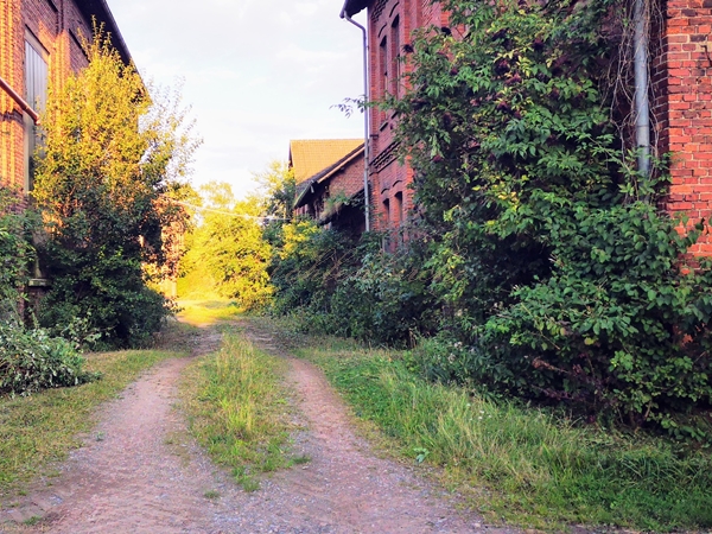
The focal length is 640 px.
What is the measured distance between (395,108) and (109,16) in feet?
42.7

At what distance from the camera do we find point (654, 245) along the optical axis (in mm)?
5509

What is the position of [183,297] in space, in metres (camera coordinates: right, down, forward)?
(-12.79, 2.24, 47.32)

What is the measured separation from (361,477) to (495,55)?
4.60 meters

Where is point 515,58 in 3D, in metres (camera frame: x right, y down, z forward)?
(1.73, -2.26, 6.92)

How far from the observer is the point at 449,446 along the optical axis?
543cm

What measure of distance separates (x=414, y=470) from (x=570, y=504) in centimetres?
129

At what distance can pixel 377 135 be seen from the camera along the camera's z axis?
18656 mm

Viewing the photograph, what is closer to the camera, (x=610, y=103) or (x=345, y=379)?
(x=610, y=103)

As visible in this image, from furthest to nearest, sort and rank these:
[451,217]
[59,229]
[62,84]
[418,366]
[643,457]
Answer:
[62,84]
[59,229]
[418,366]
[451,217]
[643,457]

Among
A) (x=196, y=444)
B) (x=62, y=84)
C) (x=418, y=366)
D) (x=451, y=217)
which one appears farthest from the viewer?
(x=62, y=84)

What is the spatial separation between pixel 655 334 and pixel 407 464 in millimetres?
2498

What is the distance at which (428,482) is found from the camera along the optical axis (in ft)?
16.3

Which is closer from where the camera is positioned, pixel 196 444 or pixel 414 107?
pixel 196 444

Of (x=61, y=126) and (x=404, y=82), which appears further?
(x=404, y=82)

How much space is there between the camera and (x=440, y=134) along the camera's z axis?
7.28m

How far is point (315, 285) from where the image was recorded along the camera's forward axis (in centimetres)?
1809

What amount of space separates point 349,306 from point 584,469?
987cm

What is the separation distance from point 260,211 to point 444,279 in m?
26.2

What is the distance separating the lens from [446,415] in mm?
5878

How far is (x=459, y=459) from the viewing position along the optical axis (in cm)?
523

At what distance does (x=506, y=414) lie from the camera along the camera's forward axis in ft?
19.8

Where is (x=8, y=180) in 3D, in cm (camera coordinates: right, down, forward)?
(-595, -148, 1096)
